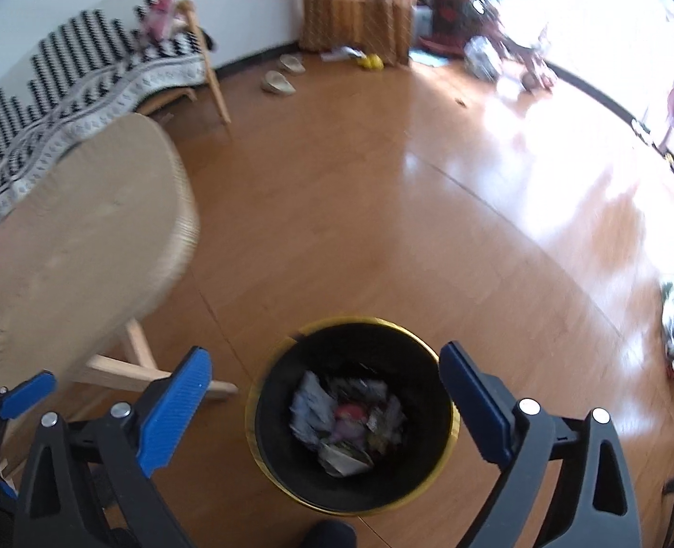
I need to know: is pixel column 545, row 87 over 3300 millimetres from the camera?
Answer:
no
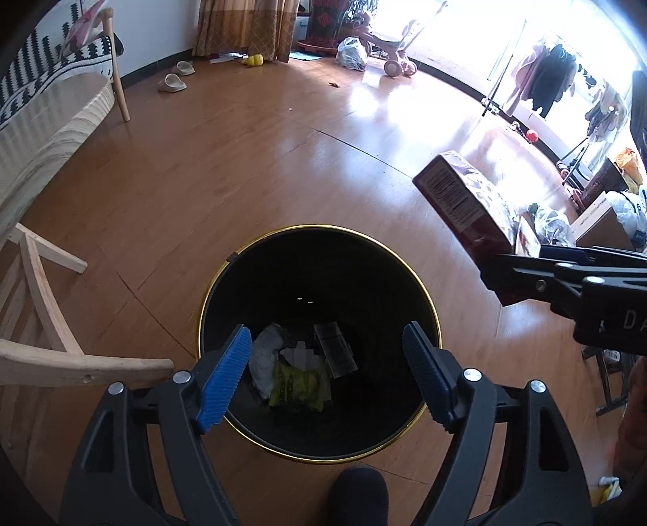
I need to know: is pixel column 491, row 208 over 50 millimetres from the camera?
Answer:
yes
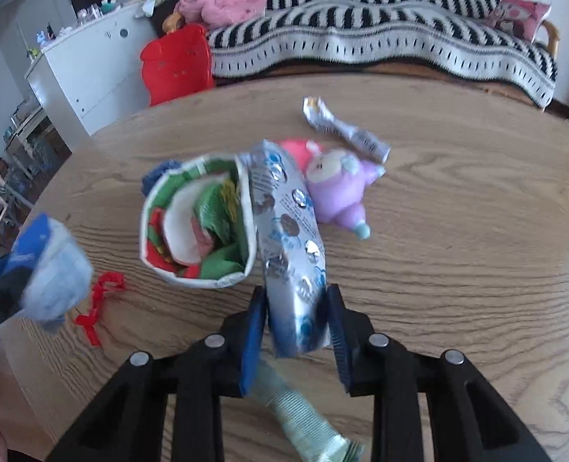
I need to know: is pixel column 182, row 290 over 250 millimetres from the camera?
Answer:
no
